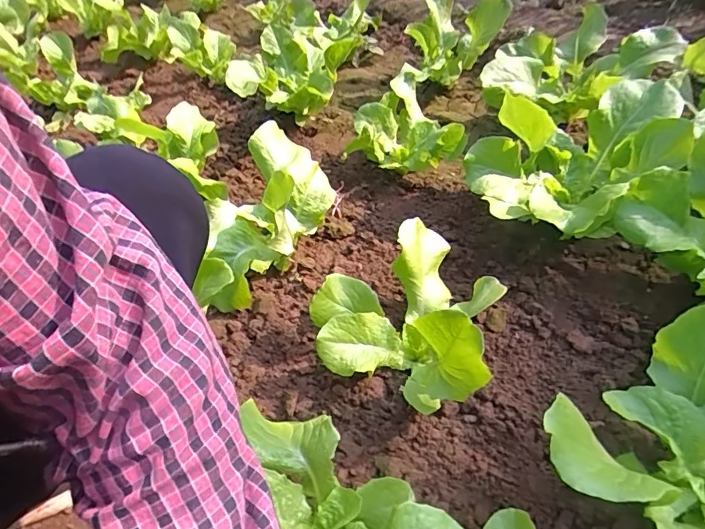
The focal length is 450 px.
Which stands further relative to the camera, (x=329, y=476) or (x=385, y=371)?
(x=385, y=371)

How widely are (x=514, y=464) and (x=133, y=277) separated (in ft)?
1.508

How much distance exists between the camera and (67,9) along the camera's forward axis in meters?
1.328

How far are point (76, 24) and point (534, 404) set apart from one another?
60.65 inches

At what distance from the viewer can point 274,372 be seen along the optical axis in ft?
2.038

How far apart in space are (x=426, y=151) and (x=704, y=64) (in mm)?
513

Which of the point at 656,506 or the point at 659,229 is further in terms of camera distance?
the point at 659,229

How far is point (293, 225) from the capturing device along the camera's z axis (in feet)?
2.371

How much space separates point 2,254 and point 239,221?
1.692 ft

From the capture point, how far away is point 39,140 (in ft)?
0.727

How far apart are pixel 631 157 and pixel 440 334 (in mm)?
452

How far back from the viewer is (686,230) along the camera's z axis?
2.017 feet

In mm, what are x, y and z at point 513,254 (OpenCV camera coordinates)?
(267, -17, 750)

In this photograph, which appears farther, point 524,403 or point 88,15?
point 88,15

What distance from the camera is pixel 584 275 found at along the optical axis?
2.292 ft

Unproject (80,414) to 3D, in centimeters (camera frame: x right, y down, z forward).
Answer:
(-14.7, 8.1, 24.5)

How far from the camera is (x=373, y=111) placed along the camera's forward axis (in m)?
0.856

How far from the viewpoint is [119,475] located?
0.877 feet

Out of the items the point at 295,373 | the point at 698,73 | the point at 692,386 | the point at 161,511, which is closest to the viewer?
the point at 161,511

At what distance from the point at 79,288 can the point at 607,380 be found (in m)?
0.578

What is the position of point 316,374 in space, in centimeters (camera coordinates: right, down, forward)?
(-4.8, 14.7, 60.6)

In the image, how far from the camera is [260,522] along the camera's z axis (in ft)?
0.987

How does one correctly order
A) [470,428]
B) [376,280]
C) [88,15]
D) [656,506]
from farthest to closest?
[88,15] > [376,280] > [470,428] > [656,506]
